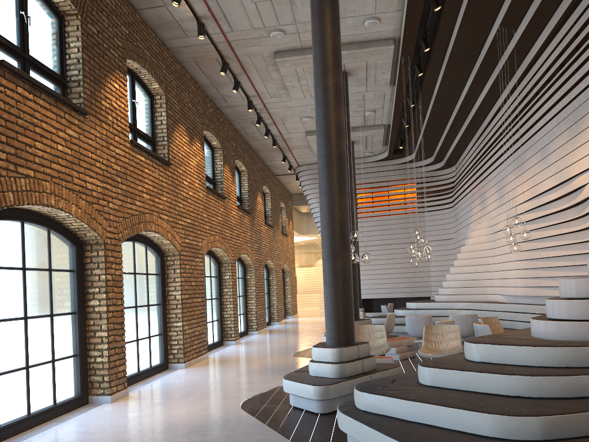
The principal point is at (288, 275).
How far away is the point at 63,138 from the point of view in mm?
6154

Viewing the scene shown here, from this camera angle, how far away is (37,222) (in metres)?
6.07

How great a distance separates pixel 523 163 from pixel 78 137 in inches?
306

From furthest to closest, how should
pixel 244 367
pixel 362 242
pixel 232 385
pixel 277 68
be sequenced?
pixel 362 242, pixel 277 68, pixel 244 367, pixel 232 385

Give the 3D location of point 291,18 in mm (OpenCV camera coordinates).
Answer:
(47, -4480, 8818)

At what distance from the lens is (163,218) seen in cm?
908

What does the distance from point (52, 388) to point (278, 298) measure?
1444cm

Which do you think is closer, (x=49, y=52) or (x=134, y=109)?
(x=49, y=52)

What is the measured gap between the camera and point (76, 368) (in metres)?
6.82

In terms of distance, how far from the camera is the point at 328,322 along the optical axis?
6392mm

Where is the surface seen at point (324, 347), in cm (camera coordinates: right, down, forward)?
(44, 89, 624)

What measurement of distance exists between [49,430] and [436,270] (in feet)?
48.4

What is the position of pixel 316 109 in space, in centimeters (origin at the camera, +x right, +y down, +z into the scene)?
(35, -214, 650)

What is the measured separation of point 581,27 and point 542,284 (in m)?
4.50

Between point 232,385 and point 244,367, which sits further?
point 244,367

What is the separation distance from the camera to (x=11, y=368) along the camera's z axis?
18.3ft

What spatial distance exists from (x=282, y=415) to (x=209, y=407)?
107 cm

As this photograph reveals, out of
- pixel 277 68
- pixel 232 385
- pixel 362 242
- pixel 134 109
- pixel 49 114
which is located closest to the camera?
pixel 49 114

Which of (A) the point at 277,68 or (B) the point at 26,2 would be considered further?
(A) the point at 277,68

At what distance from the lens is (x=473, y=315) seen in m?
10.3

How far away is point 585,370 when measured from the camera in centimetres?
387

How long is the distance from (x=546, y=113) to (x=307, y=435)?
677cm

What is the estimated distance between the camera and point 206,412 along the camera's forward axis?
6.13 m
